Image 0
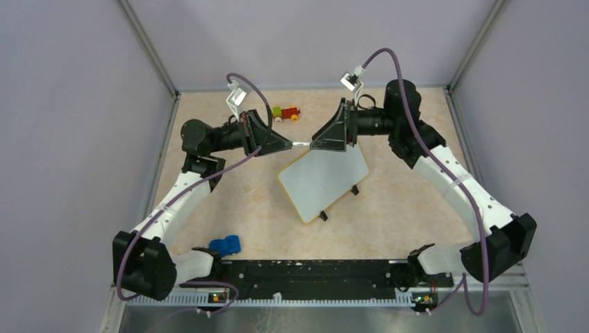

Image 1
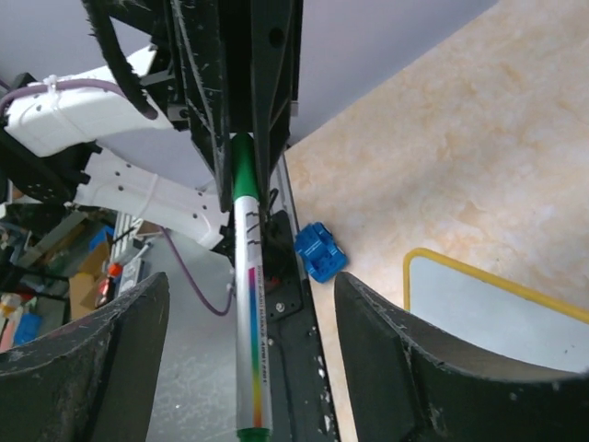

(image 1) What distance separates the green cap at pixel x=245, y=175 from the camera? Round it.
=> 18 cm.
